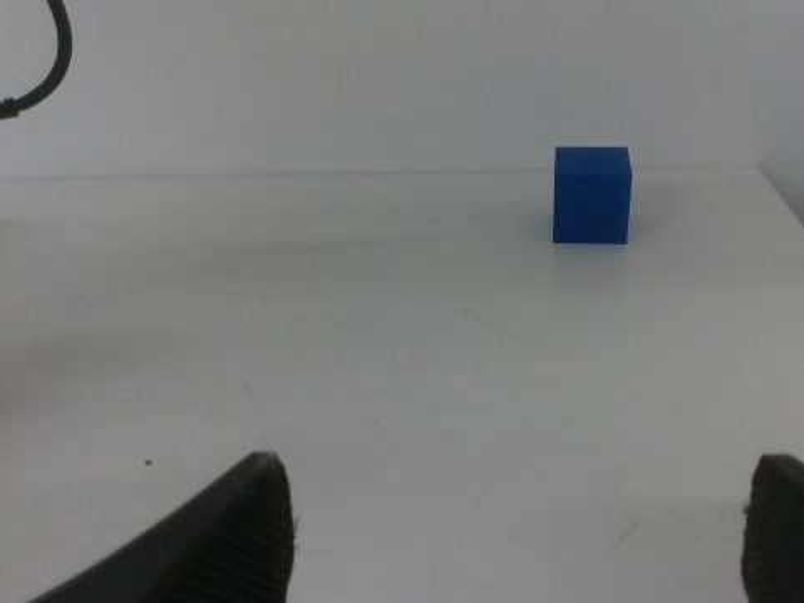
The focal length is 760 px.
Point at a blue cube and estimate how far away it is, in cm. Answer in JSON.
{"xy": [593, 173], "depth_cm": 48.8}
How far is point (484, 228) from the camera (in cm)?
54.8
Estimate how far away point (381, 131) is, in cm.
63.0
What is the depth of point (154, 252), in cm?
52.9
